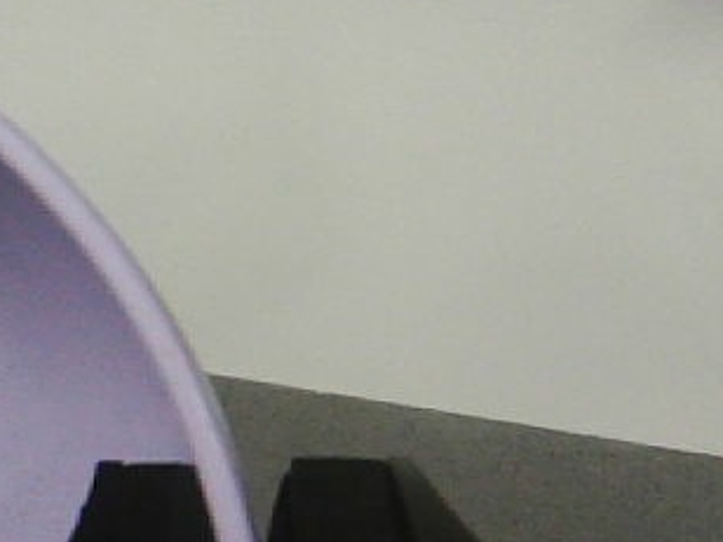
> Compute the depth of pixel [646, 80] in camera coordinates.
Roughly 0.635 meters from the viewpoint.
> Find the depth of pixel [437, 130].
I'd estimate 0.675 meters.
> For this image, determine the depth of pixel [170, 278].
I'd estimate 0.766 meters.
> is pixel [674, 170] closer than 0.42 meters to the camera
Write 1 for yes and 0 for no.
0
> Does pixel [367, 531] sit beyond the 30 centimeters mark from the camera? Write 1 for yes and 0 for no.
0
